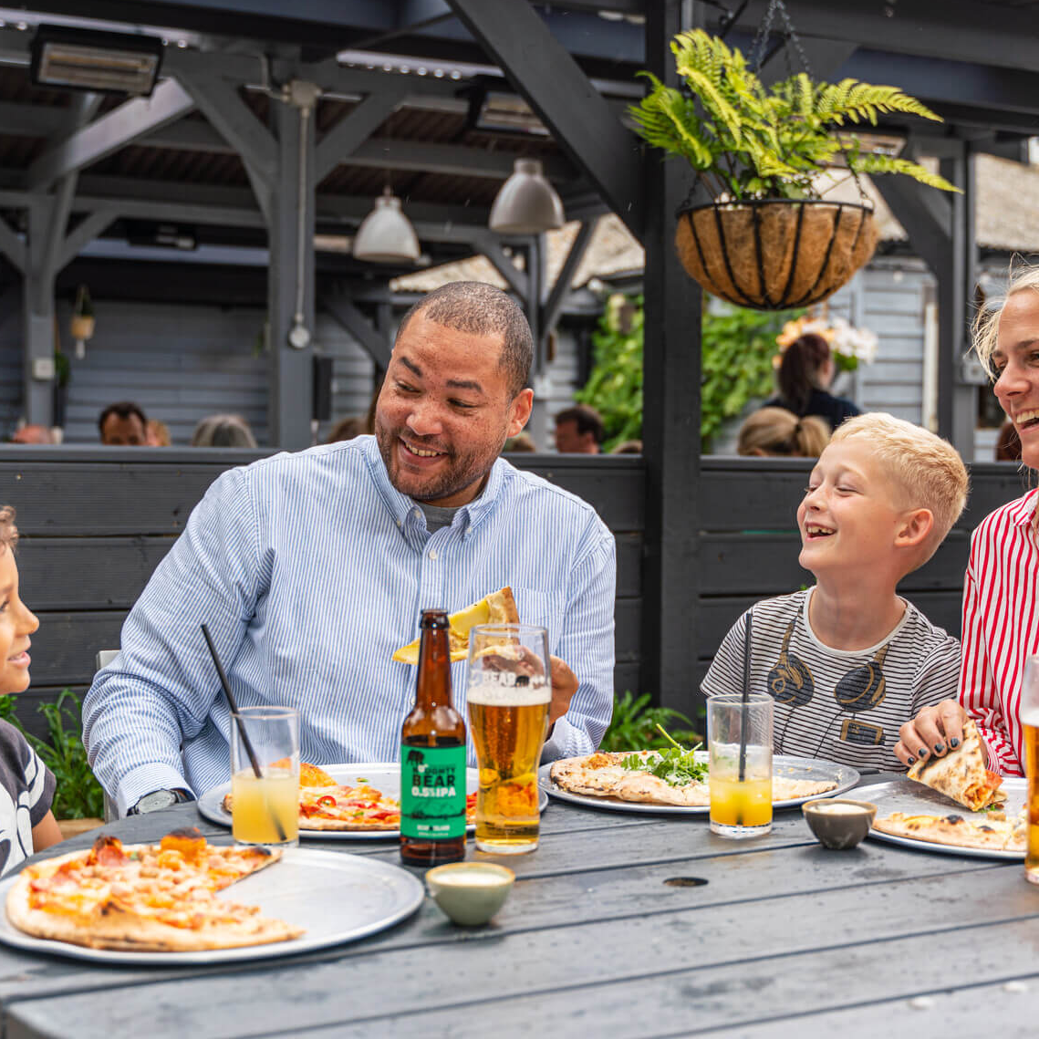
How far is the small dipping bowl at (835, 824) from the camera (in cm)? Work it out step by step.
Opposite edges: (802, 809), (876, 809)
Actual span: about 8.2 cm
Span in the image = 876 - 802 = 74 px
Focal length: about 1520 px
Depth = focal length * actual span / span in the image = 1520 * 8.2 / 74 = 168.4 cm
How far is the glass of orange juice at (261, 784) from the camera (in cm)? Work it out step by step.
Opposite edges: (264, 705), (264, 844)
Actual span: about 14.2 cm
Span in the image = 844 - 705 = 139 px
Depth = focal length * actual span / span in the image = 1520 * 14.2 / 139 = 155.3 cm
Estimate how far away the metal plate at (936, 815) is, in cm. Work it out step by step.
Opposite edges: (835, 799), (1024, 801)
Actual span: about 24.3 cm
Span in the image = sqrt((1024 - 835)^2 + (801 - 799)^2) = 189 px
Depth = focal length * actual span / span in the image = 1520 * 24.3 / 189 = 195.4 cm
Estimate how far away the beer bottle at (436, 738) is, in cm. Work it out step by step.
Opposite edges: (433, 608), (433, 865)
Actual span: about 26.5 cm
Span in the image = 865 - 608 = 257 px
Depth = focal length * actual span / span in the image = 1520 * 26.5 / 257 = 156.7 cm
